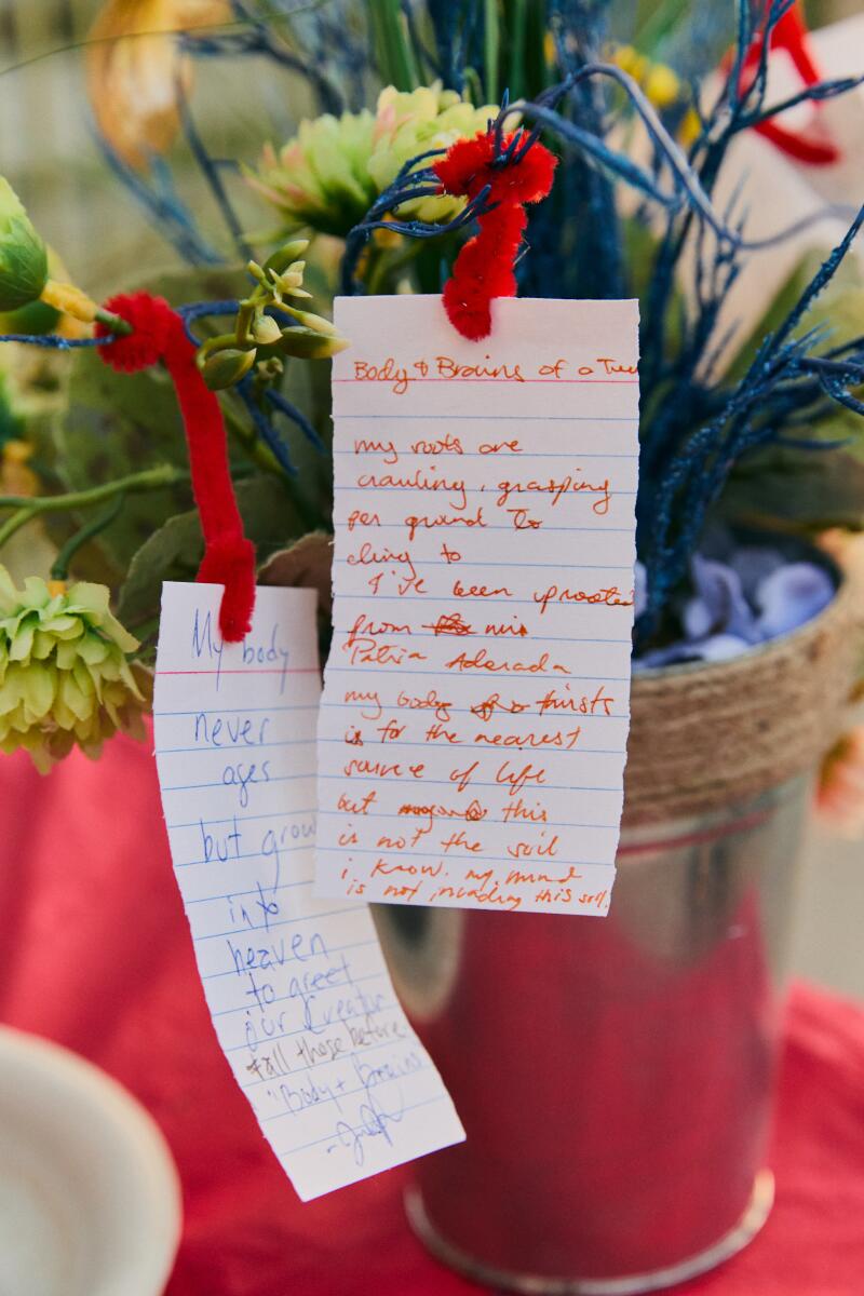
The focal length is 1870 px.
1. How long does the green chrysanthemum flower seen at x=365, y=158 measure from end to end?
4.4 centimetres.
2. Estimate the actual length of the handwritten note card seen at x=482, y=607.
10.5 centimetres.
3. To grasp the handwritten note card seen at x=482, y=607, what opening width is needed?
5.2 centimetres.
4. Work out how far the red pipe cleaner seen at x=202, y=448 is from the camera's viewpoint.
33.4 centimetres.
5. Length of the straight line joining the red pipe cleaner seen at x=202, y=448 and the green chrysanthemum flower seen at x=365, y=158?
5.9 centimetres.
